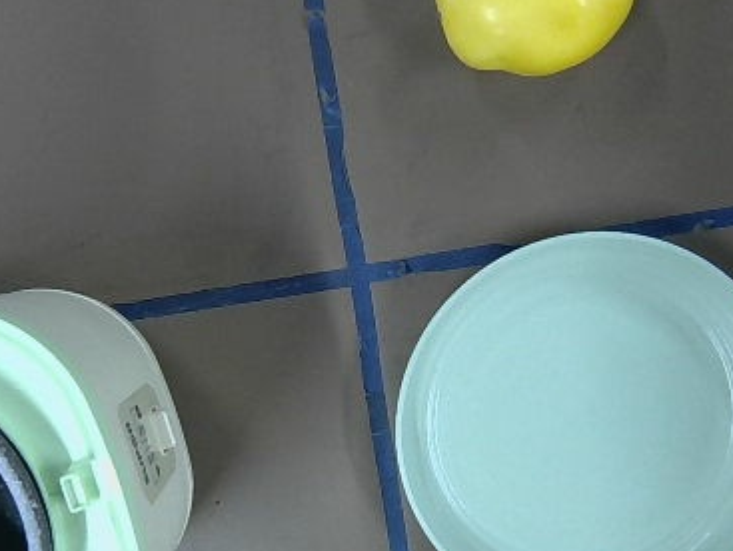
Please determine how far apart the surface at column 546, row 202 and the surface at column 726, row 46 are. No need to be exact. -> 118 millimeters
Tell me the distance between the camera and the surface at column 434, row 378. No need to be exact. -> 473 millimeters
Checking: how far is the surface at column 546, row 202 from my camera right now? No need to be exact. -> 484 millimeters
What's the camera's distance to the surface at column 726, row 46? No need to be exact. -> 478 millimeters
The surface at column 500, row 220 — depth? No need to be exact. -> 485 millimeters
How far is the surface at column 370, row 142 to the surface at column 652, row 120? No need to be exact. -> 144 millimeters
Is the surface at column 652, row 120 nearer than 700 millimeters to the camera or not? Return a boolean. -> true
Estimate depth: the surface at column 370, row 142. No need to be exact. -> 483 millimeters
